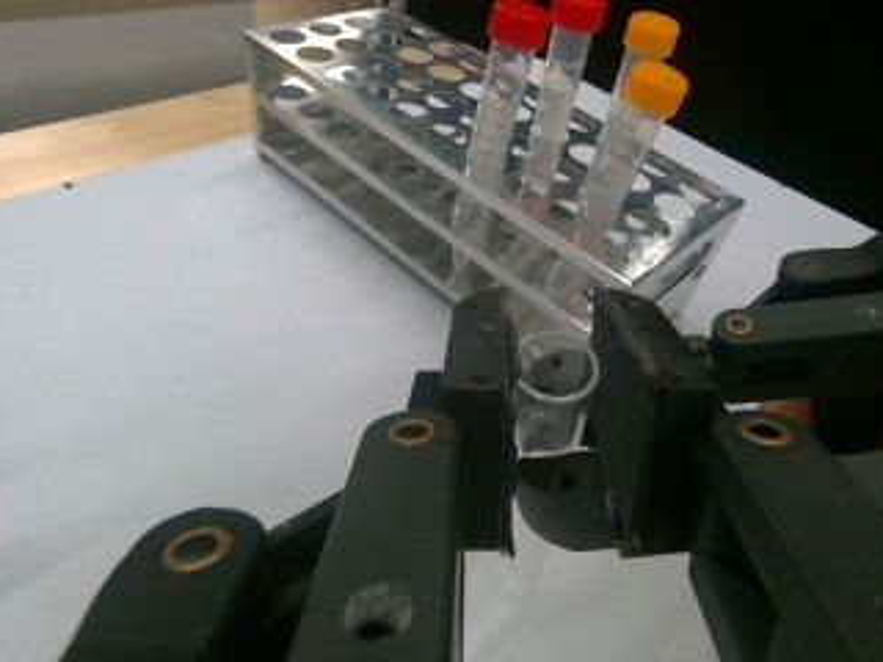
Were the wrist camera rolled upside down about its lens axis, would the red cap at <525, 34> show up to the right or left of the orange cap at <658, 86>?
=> right
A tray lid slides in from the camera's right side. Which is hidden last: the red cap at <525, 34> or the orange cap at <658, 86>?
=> the red cap
